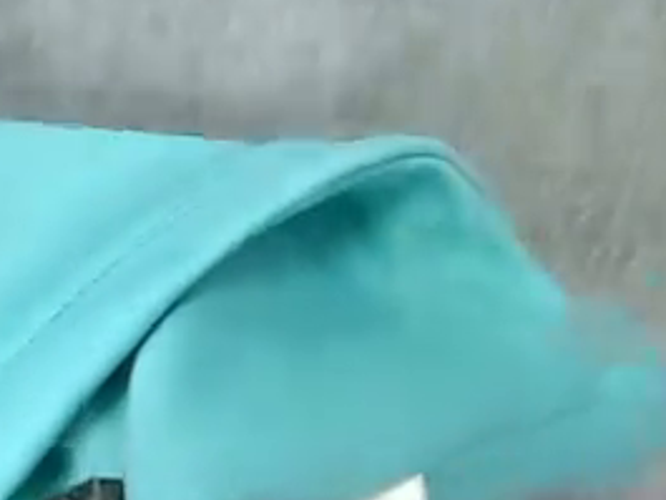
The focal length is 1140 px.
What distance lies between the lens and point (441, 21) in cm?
18.6

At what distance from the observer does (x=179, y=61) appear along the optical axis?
0.183 m

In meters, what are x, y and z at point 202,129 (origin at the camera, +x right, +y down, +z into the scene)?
(-0.021, -0.020, 0.186)

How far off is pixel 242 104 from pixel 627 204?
0.216 feet

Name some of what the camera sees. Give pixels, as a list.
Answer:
- teal shirt [28, 310]

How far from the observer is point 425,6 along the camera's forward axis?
0.609ft

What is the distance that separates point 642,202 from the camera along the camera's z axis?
198 millimetres

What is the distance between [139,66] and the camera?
0.599 feet

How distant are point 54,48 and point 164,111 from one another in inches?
0.80

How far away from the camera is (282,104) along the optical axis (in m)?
0.187

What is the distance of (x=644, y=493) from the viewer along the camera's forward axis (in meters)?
0.213

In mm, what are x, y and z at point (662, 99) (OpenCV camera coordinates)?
(52, -24, 194)

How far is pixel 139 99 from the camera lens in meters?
0.184
